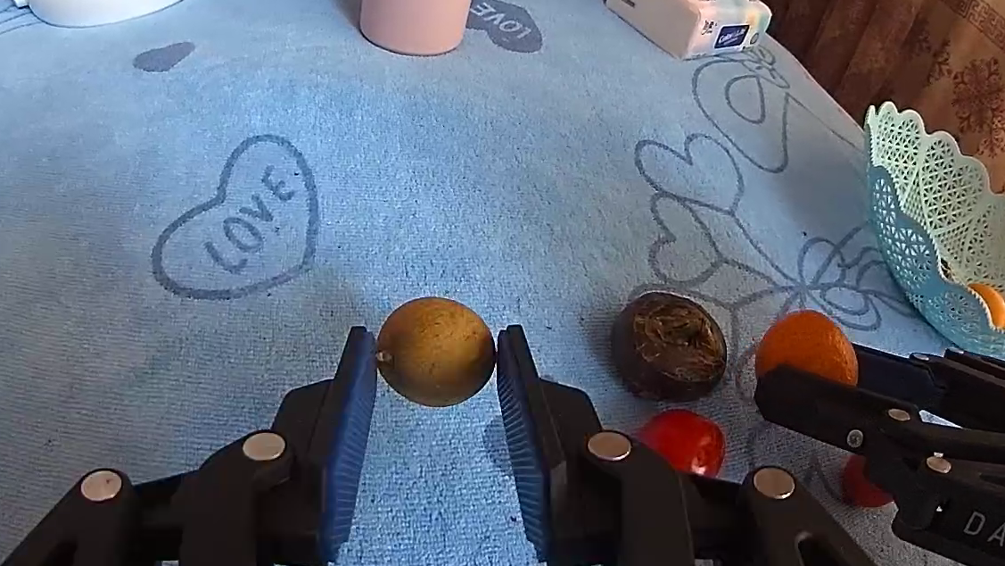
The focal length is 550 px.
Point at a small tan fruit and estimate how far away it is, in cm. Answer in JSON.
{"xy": [433, 344], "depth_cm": 11.9}
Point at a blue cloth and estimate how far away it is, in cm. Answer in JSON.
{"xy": [37, 254], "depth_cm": 16.0}
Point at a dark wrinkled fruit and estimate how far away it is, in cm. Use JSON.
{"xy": [666, 347], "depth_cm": 16.3}
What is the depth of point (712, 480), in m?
0.07
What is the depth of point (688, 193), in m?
0.26
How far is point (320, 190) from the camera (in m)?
0.21
